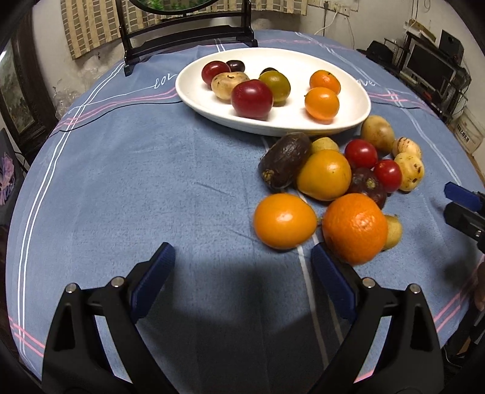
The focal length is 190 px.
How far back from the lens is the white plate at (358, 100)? Close to 18.9 centimetres.
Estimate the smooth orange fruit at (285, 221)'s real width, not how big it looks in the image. Just about 3.6 centimetres.
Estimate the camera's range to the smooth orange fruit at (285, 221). That's 10.0 centimetres.
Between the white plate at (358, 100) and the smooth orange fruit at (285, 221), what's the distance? The distance is about 20.9 centimetres.
